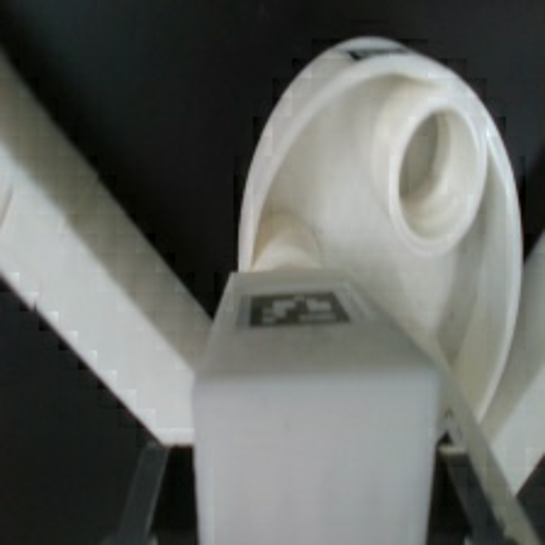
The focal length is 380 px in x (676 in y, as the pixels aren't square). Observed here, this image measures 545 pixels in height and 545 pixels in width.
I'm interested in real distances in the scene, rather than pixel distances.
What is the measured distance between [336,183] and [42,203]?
0.104m

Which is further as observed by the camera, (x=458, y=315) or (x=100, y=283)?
(x=458, y=315)

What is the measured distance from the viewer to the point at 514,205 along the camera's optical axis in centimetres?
14.8

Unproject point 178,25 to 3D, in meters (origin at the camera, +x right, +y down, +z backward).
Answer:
(-0.035, -0.049, -0.139)

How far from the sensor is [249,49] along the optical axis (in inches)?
5.61

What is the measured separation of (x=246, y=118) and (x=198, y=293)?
0.151ft

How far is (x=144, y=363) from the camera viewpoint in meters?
0.138

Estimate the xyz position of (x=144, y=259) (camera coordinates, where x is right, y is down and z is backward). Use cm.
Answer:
(-5.1, -0.2, -14.8)

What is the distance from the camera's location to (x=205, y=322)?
157 millimetres

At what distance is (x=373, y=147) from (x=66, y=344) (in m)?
0.134

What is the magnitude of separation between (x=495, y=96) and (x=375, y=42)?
0.164 ft

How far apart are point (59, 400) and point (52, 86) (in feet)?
0.246

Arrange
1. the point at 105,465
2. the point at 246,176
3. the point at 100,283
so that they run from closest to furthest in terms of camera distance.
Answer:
the point at 100,283
the point at 246,176
the point at 105,465

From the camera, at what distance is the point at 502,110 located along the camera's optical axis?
15.3 cm

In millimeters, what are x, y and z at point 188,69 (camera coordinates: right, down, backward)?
(-33, -41, -143)

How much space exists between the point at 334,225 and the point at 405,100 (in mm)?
38

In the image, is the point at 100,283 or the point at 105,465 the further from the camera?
the point at 105,465

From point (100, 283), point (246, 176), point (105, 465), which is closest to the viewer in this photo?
point (100, 283)

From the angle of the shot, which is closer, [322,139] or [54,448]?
[322,139]

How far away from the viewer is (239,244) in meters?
0.157

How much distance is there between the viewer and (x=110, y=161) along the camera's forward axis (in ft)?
0.485

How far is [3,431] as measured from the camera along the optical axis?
16.8 cm

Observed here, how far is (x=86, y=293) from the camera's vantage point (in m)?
0.131
